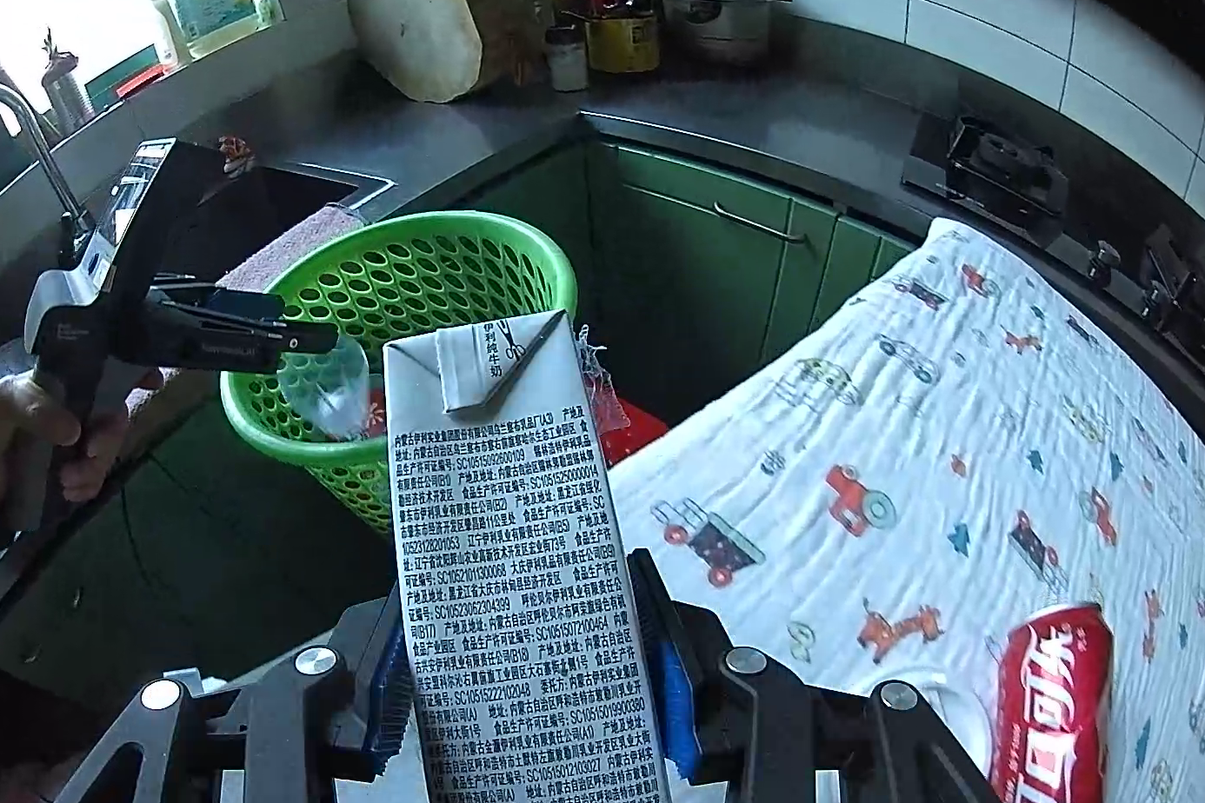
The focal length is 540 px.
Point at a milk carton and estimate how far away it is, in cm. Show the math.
Pixel: (519, 575)
Edges: (403, 615), (629, 574)
Size in the image = sqrt((629 - 403)**2 + (615 - 574)**2) = 230 px
Actual size ~ 3.8 cm
Depth = focal length * actual size / size in the image = 540 * 3.8 / 230 = 8.9 cm
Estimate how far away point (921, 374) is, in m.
0.277
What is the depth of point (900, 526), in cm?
22.2
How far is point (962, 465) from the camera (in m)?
0.233
